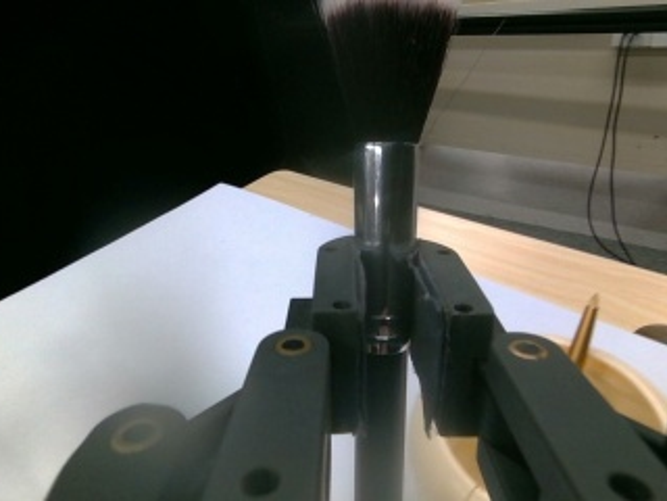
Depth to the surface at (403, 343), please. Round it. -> Roughly 9 cm.
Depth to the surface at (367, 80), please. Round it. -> Roughly 8 cm.
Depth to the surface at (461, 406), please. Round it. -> Roughly 7 cm.
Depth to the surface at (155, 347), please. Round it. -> Roughly 39 cm.
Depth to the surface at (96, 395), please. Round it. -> Roughly 35 cm.
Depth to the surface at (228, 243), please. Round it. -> Roughly 50 cm.
